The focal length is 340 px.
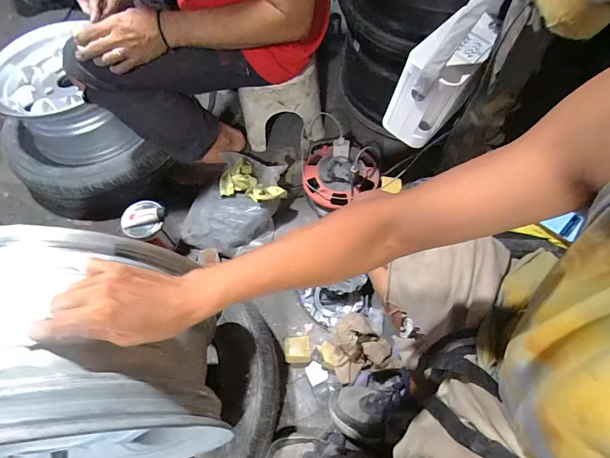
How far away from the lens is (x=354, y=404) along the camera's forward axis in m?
0.685

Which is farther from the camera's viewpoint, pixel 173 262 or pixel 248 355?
pixel 248 355

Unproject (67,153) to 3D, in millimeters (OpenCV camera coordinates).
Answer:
(-625, -199, 897)

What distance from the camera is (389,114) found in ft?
2.132

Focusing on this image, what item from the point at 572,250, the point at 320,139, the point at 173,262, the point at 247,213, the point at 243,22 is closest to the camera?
the point at 572,250

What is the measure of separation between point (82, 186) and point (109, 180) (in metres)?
0.065

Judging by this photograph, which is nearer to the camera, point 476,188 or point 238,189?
point 476,188

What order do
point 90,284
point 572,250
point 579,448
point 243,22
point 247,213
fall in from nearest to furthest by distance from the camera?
point 579,448
point 572,250
point 90,284
point 243,22
point 247,213

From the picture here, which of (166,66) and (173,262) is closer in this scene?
(173,262)

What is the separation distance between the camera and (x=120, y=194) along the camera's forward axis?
0.920 meters

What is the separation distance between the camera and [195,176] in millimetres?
966

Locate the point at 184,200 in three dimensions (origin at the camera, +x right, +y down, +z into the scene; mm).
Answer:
(-358, -85, 1011)

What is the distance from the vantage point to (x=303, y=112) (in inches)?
37.02

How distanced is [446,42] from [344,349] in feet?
1.981

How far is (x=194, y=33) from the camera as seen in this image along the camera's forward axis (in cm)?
61.5

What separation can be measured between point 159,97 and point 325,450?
0.797m

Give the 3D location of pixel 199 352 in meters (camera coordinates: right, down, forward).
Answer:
(-0.151, 0.176, 0.485)

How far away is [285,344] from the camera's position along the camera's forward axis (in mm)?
791

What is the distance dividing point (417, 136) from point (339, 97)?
0.563 m

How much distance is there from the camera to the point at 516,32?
1.550 feet

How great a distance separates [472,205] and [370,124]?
2.520 feet

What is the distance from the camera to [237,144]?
973 mm

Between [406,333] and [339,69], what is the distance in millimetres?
871
